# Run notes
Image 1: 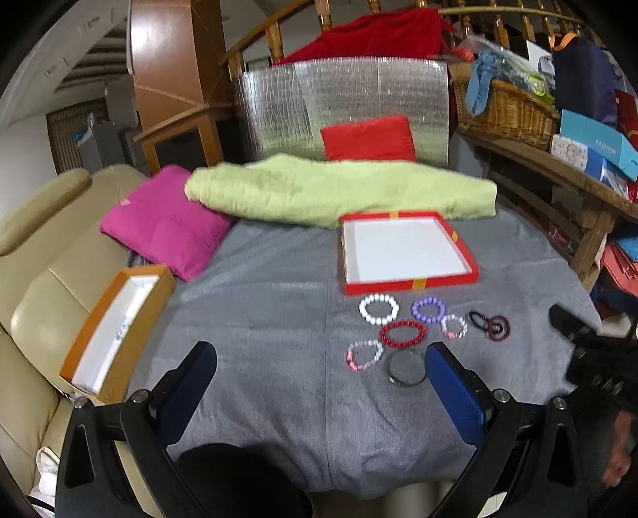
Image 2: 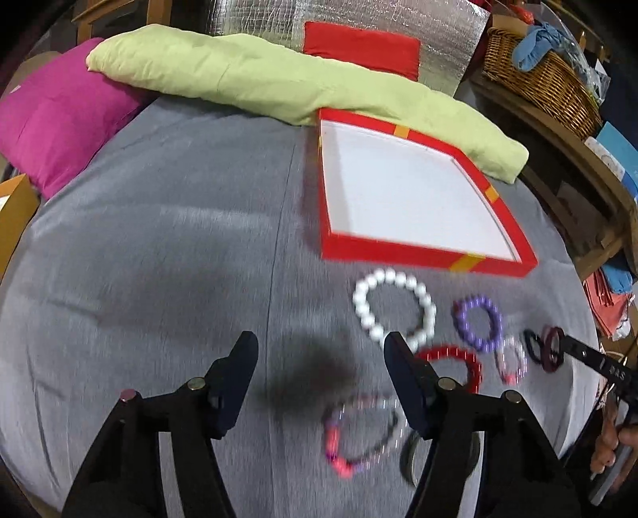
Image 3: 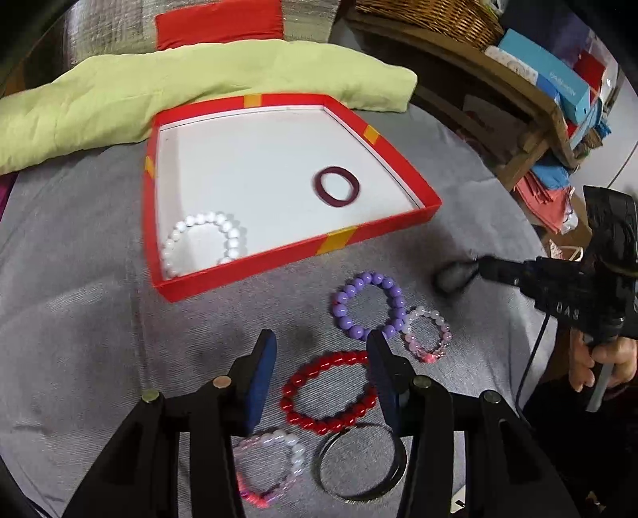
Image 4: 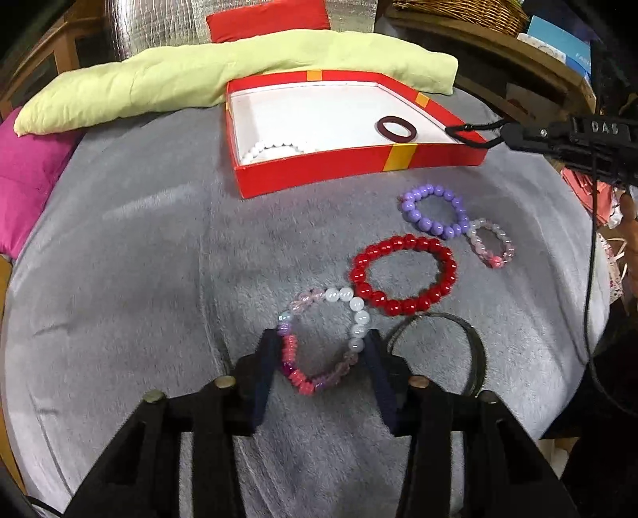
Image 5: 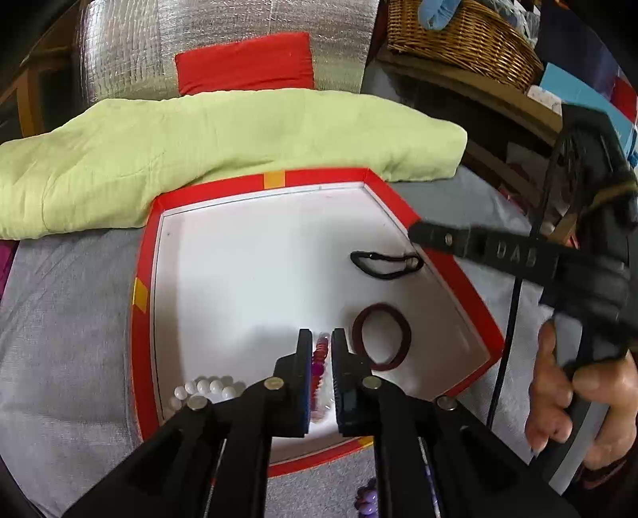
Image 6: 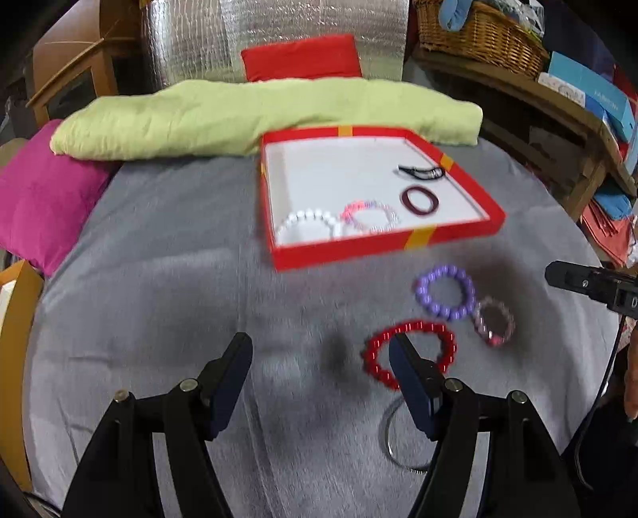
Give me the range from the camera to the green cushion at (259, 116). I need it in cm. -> 31.6
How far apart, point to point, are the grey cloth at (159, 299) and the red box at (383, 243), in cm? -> 21.2
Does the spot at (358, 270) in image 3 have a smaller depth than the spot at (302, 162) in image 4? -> nope
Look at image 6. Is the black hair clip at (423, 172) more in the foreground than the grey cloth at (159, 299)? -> nope
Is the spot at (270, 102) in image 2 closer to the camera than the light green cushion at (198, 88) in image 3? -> nope
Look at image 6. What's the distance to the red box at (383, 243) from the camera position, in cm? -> 21.1
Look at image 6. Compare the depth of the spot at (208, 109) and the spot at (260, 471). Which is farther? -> spot at (208, 109)
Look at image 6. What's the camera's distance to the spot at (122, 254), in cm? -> 22.8
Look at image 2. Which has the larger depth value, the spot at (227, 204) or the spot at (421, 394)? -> spot at (227, 204)
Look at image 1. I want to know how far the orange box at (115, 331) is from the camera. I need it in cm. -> 43.5
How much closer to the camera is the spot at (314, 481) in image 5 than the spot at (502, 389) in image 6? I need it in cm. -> 2.4
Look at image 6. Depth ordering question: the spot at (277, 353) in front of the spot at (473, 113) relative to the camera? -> yep
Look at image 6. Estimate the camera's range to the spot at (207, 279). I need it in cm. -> 20.8
